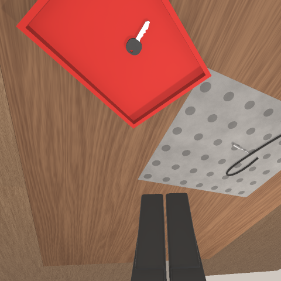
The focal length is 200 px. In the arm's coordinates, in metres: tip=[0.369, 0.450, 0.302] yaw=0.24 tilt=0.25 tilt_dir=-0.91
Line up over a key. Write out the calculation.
Key: pixel (136, 42)
Going straight down, the gripper lands at: (137, 34)
Offset right in the image: about -0.004 m
Offset up in the image: about -0.010 m
Image right, in the arm's axes = (cos(yaw), sin(yaw)) = (cos(0.24), sin(0.24)) = (0.971, 0.238)
Image up, in the arm's axes = (-sin(yaw), cos(yaw)) = (-0.238, 0.971)
Move = offset right * image right + offset up * image up = -0.004 * (0.971, 0.238) + (-0.010) * (-0.238, 0.971) = (-0.002, -0.011) m
Target = tip + move = (0.369, 0.450) + (-0.002, -0.011) = (0.367, 0.439) m
Distance to move = sqrt((-0.002)^2 + (-0.011)^2) = 0.011 m
Lined up already (within 0.02 m)? 0.011 < 0.02, so yes
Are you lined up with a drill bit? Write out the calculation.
Drill bit: pixel (240, 148)
Going straight down, the gripper lands at: (137, 34)
Offset right in the image: about 0.221 m
Offset up in the image: about -0.272 m
Image right, in the arm's axes = (cos(yaw), sin(yaw)) = (cos(0.24), sin(0.24)) = (0.971, 0.238)
Image up, in the arm's axes = (-sin(yaw), cos(yaw)) = (-0.238, 0.971)
Move = offset right * image right + offset up * image up = 0.221 * (0.971, 0.238) + (-0.272) * (-0.238, 0.971) = (0.279, -0.212) m
Target = tip + move = (0.369, 0.450) + (0.279, -0.212) = (0.648, 0.238) m
Distance to move = sqrt(0.279^2 + (-0.212)^2) = 0.350 m
Lined up (within 0.02 m)? 0.350 >= 0.02, so no
